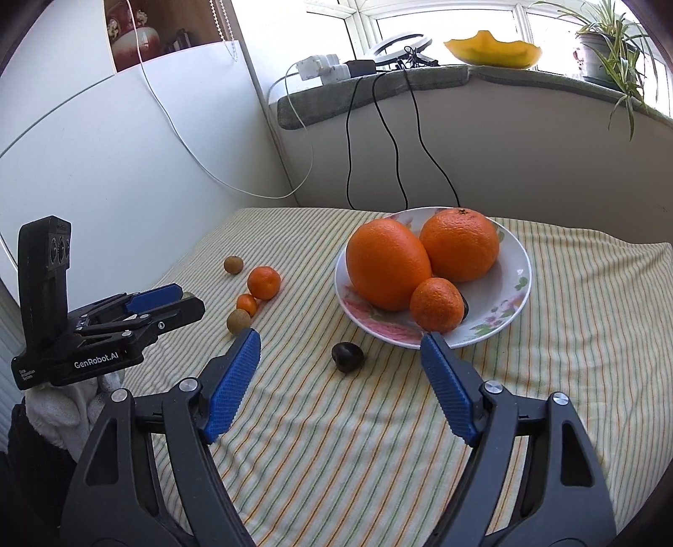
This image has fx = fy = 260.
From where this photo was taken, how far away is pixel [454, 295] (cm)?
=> Maybe 15.9 centimeters.
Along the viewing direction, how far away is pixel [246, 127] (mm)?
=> Pixel [246, 127] sits about 500 millimeters away.
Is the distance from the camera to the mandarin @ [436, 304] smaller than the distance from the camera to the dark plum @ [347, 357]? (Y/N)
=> Y
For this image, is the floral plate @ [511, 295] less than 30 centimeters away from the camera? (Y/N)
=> Y
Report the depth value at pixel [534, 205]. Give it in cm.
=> Pixel [534, 205] sits about 36.4 centimeters away.
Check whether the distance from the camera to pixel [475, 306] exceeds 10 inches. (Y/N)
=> N
